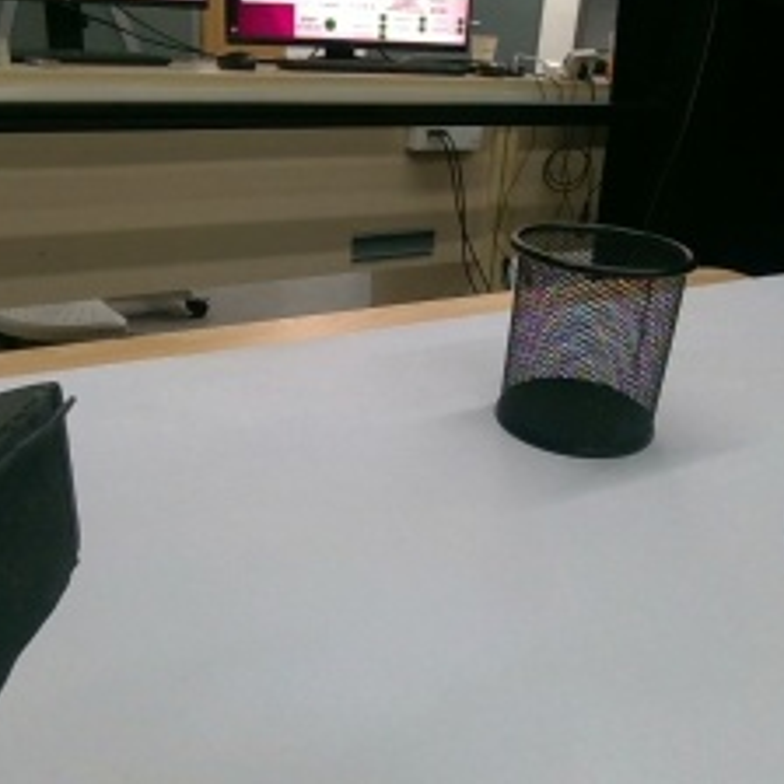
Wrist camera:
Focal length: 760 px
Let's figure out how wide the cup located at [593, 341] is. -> Maybe 0.078 m.
